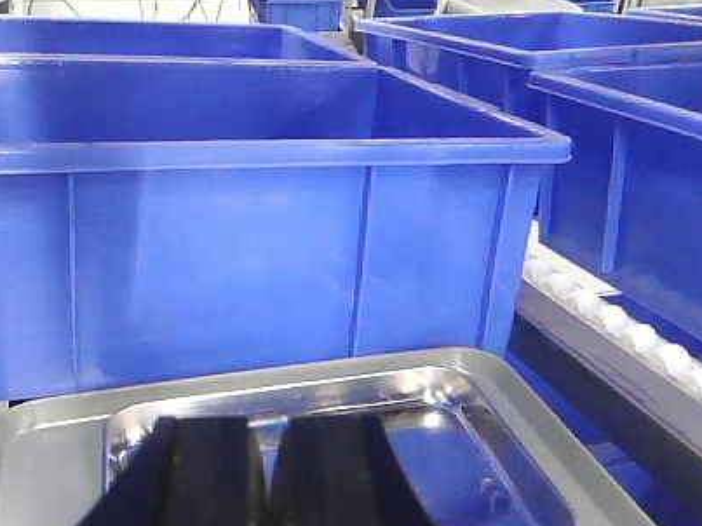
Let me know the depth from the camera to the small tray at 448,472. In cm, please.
53.0 centimeters.

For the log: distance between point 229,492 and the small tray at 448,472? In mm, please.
451 millimeters.

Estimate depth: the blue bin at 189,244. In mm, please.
542 millimeters.

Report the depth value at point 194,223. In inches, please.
21.2 inches.

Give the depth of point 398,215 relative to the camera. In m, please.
0.588 meters.

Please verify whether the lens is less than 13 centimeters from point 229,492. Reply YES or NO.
YES.

